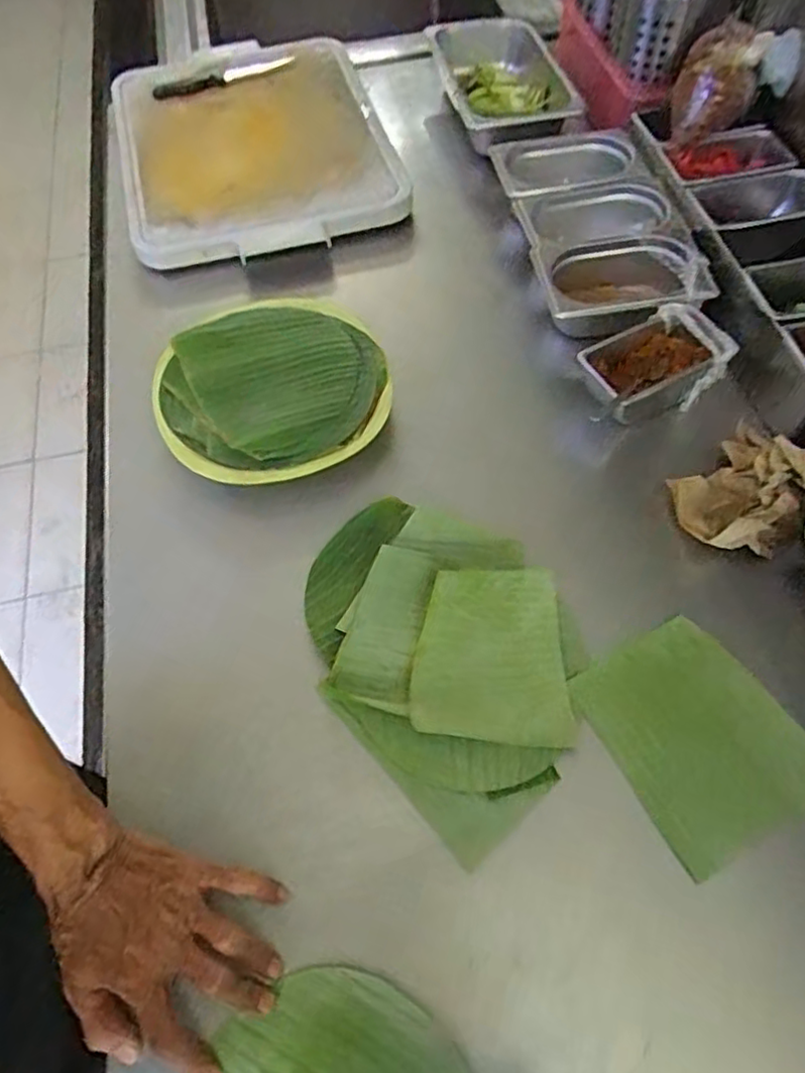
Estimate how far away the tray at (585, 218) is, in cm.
75.3
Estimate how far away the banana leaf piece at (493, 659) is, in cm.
53.4
